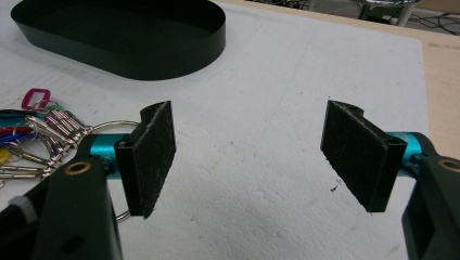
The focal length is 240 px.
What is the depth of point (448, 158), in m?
0.072
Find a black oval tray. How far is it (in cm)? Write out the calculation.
Pixel: (154, 40)
Endpoints: (27, 40), (225, 40)
Apparent size = 225 - 27 = 198 px
True size ≈ 24.6 cm
Distance from the camera = focal length · true size / apparent size = 240 · 24.6 / 198 = 29.8 cm
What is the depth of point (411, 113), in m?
0.201
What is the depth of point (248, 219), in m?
0.142
